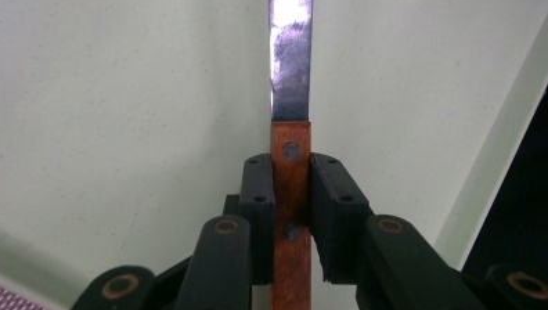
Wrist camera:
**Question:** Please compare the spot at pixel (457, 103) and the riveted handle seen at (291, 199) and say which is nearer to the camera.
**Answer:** The riveted handle seen at (291, 199)

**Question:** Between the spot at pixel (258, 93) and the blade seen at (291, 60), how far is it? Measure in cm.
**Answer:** Approximately 4.2 centimetres

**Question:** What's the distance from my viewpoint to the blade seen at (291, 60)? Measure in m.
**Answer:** Approximately 0.093 metres

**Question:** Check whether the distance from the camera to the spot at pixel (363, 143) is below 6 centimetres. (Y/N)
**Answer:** N

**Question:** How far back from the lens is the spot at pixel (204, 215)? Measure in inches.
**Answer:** Approximately 4.9 inches

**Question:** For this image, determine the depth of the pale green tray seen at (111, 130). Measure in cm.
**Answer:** Approximately 11.3 centimetres

